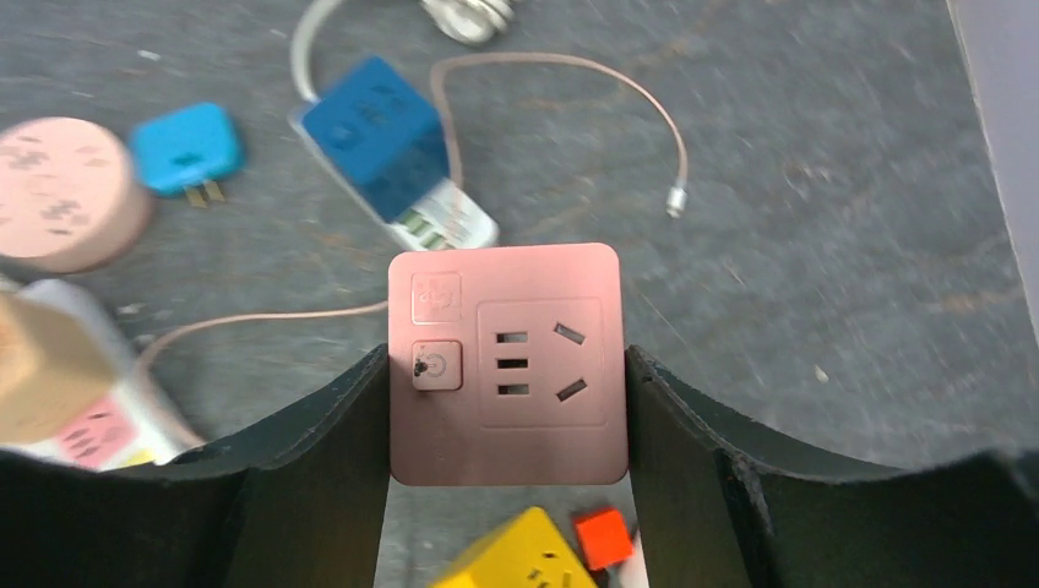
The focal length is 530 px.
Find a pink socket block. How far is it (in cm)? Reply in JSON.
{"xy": [98, 434], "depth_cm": 29.0}
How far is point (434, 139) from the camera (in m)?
0.292
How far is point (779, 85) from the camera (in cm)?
40.7
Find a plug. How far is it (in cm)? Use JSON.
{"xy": [185, 146], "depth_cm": 35.7}
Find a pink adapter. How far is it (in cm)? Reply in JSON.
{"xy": [506, 330], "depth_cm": 13.0}
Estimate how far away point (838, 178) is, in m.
0.384
